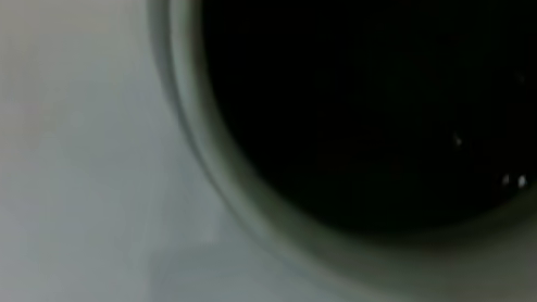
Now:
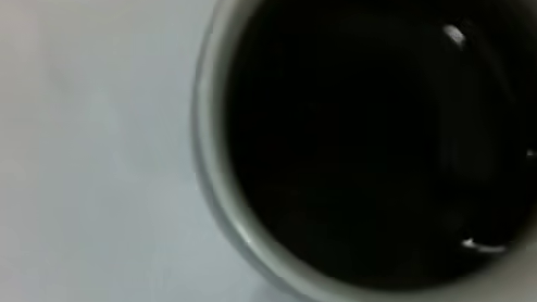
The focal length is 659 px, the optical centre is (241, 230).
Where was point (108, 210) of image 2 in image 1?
out of view
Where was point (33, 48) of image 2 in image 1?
out of view
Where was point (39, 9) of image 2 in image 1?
out of view
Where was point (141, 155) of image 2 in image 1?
out of view
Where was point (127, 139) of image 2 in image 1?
out of view
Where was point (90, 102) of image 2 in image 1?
out of view
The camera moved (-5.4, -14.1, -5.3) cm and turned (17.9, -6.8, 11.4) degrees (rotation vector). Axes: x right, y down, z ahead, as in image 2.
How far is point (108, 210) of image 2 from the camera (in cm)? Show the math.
Match in image 1: out of view, so can't triangulate
Depth ≈ 23.9 cm
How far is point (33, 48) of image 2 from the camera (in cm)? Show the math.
Match in image 1: out of view, so can't triangulate
Depth ≈ 23.4 cm
